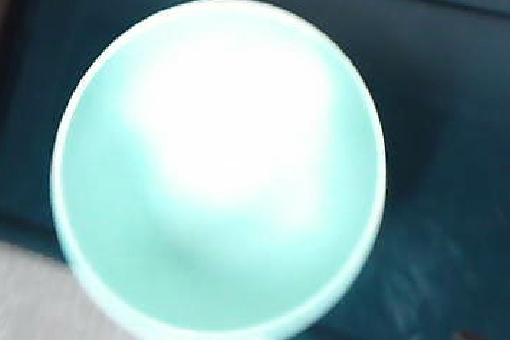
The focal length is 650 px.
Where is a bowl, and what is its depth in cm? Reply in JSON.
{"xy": [216, 172], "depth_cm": 27.6}
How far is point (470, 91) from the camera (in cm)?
25.9
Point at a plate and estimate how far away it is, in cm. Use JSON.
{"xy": [504, 144], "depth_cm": 25.4}
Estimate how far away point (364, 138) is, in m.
0.219
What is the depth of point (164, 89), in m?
0.257
